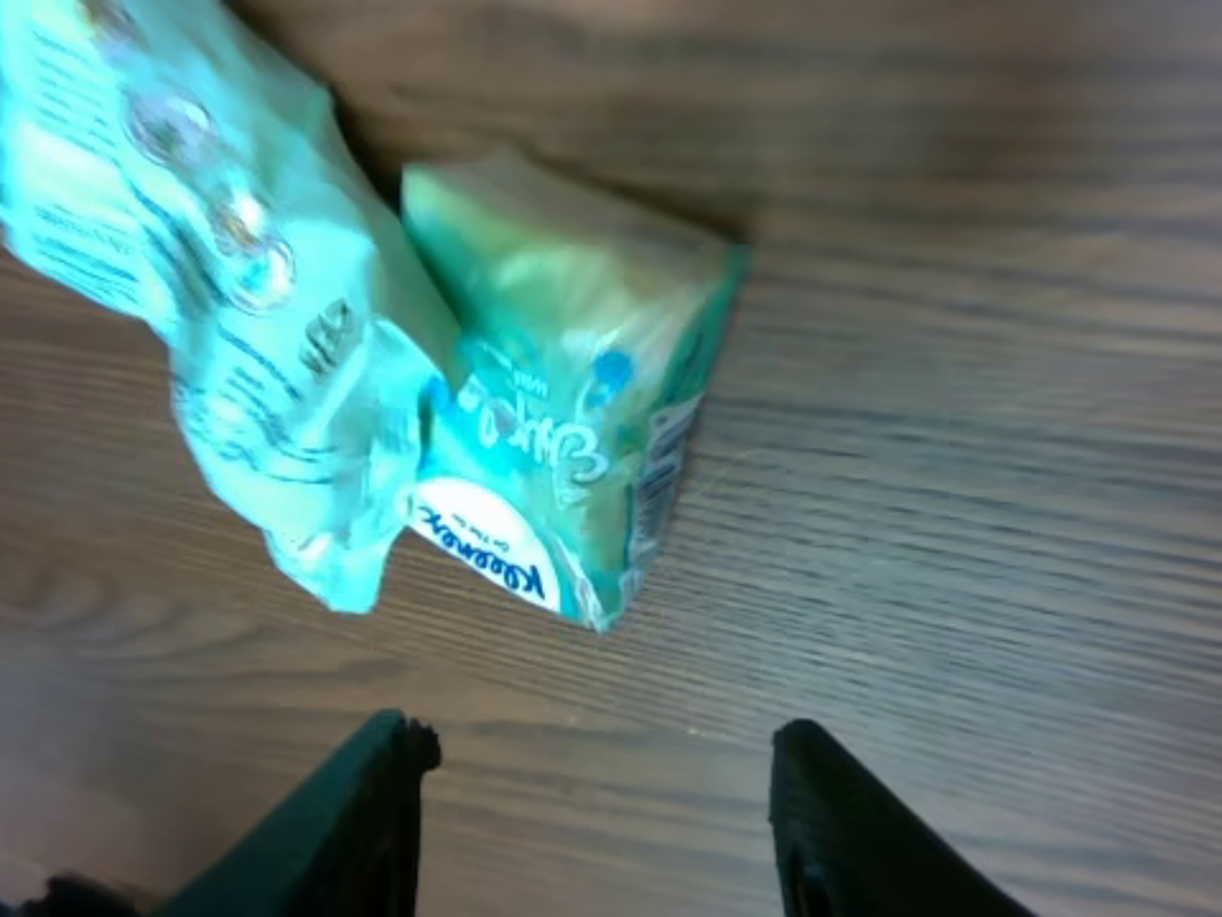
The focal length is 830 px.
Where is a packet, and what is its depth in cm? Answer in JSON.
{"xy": [586, 284], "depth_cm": 12.2}
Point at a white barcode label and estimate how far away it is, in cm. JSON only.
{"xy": [670, 421], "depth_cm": 13.9}
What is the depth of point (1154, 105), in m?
0.11
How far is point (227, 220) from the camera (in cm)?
13.5
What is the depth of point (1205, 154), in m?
0.11
